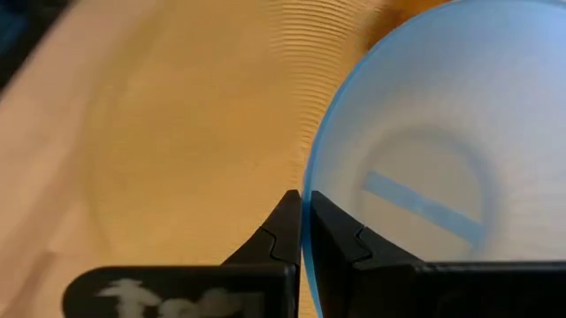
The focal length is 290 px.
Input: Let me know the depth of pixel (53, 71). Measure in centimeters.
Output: I'd estimate 23.8 cm.
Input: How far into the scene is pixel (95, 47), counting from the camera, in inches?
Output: Around 9.6 in.
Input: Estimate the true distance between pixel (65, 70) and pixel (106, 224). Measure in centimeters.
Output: The distance is about 13.4 cm.
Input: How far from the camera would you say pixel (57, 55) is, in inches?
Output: Maybe 9.4 in.
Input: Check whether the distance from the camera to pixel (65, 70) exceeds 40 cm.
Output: nope
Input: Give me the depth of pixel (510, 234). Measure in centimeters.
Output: Somewhere near 15.2 cm.
